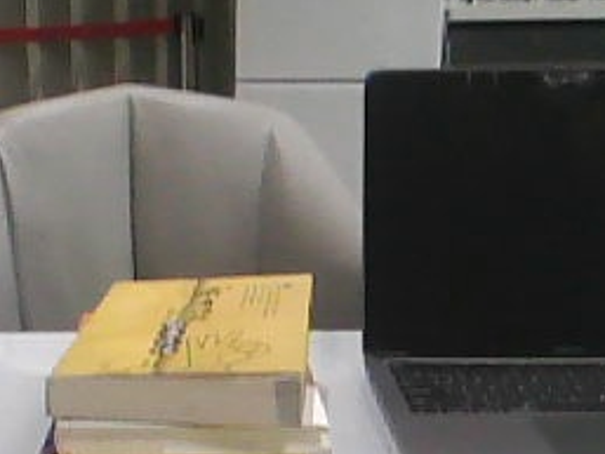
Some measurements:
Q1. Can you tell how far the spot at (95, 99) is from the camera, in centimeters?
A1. about 123.4 cm

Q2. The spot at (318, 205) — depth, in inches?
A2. about 46.5 in

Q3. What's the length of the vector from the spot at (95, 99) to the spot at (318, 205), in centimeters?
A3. about 27.0 cm

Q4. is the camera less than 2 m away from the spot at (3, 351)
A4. yes

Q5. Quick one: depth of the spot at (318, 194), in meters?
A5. about 1.189 m

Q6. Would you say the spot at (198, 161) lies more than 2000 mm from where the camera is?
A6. no

